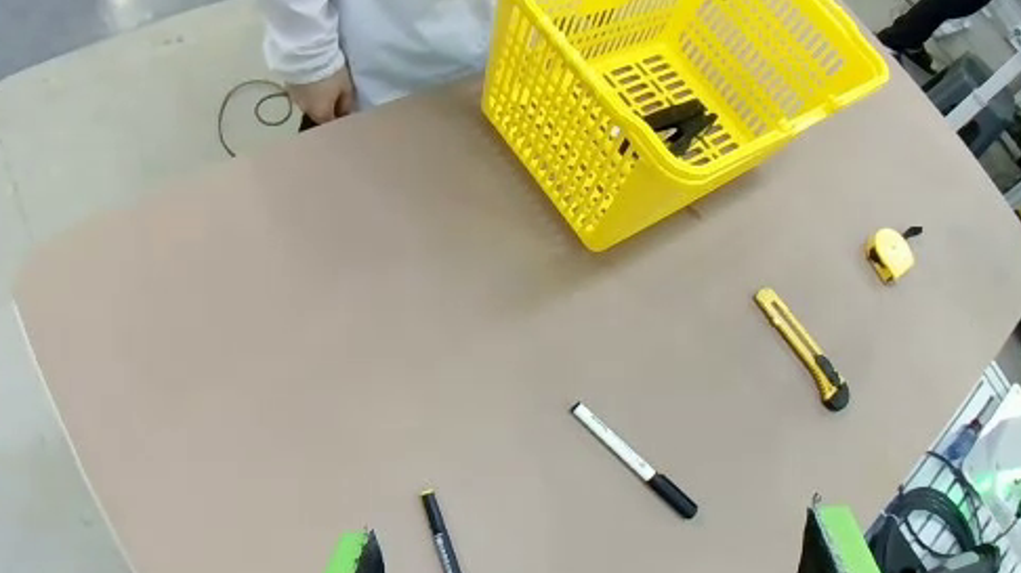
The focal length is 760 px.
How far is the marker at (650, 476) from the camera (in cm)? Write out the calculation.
True span ≈ 13.7 cm
Edge pixels: (574, 407), (694, 515)
Apparent span = √((694 - 574)² + (515 - 407)²) = 161 px
Depth = focal length × true span / apparent span = 760 × 13.7 / 161 = 64.7 cm
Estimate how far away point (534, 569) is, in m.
0.555
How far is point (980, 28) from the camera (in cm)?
300.6
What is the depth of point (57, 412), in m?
0.483
